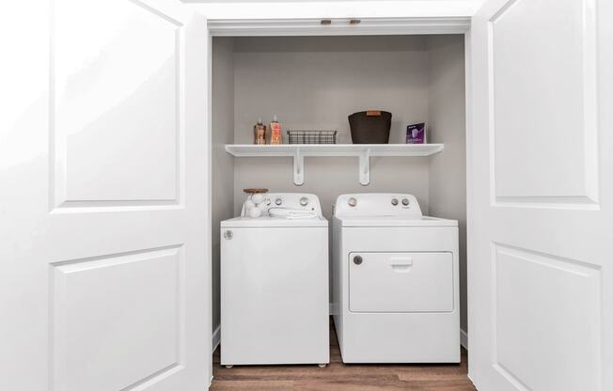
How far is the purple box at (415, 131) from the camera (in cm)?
225.6
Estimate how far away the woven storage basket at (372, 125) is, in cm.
219.9
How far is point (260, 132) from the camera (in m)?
2.232
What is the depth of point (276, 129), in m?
2.209
